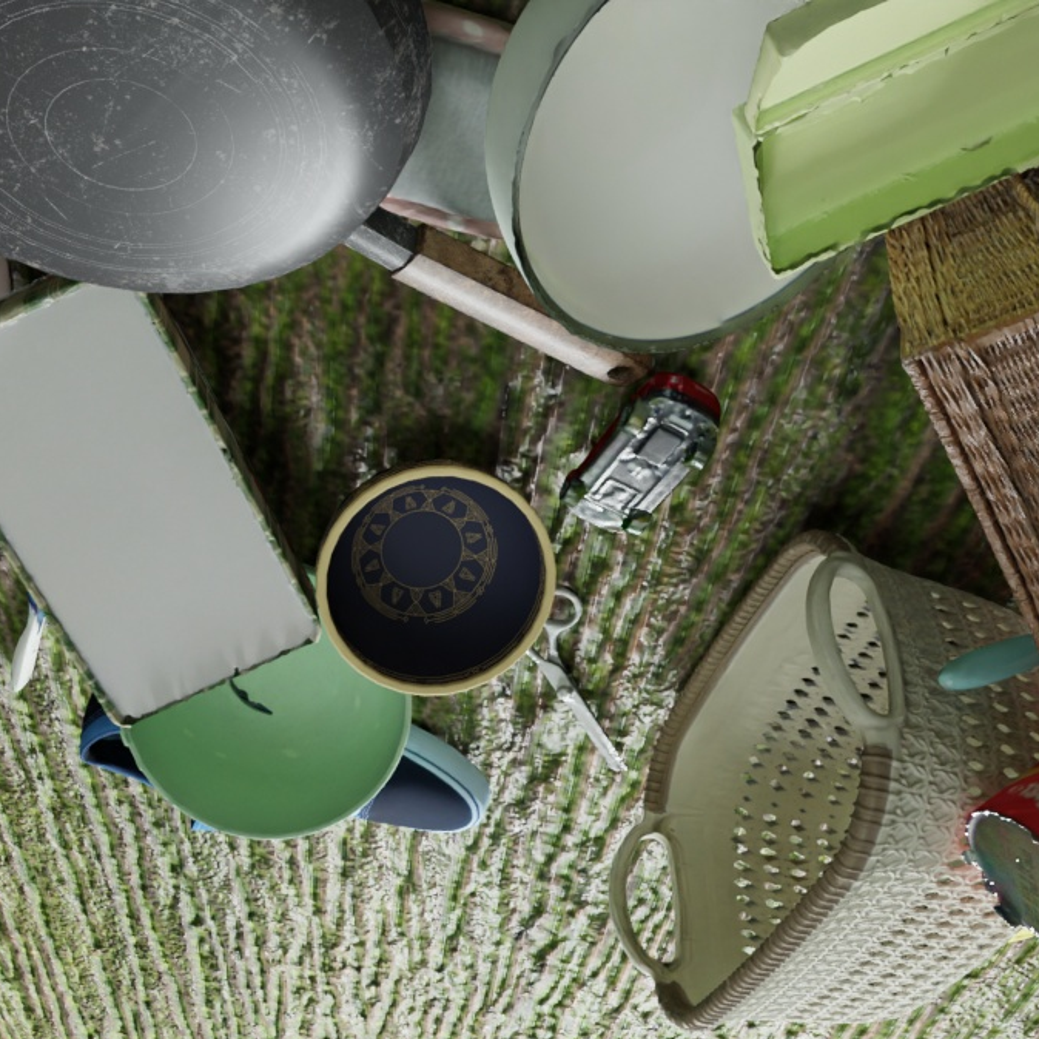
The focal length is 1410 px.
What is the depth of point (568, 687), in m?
0.762
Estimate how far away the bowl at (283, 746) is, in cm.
75.3
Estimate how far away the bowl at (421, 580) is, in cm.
68.3
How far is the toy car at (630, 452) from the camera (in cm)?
63.2
